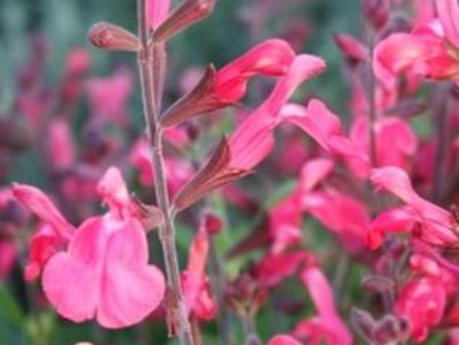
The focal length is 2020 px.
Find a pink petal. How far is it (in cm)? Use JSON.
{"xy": [127, 279], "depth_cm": 33.3}
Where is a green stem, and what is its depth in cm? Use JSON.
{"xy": [168, 231], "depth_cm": 34.5}
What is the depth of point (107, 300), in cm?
33.4
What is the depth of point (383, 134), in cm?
41.7
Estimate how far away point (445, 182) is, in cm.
43.2
